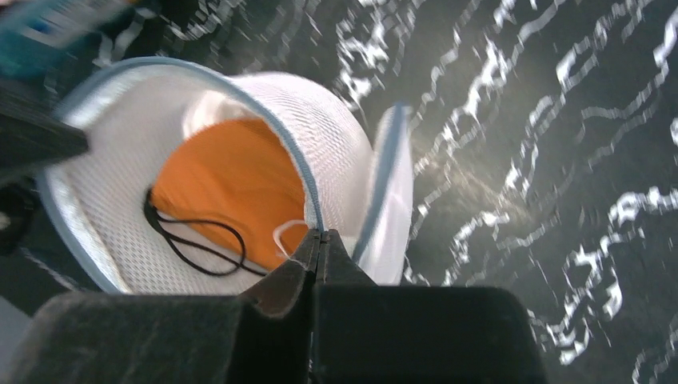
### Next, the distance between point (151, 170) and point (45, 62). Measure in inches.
9.5

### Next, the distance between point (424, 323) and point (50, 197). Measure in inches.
8.7

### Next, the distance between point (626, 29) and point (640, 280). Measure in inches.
8.1

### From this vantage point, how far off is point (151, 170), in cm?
22.1

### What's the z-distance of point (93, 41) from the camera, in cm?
34.8

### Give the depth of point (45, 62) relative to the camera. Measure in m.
0.343

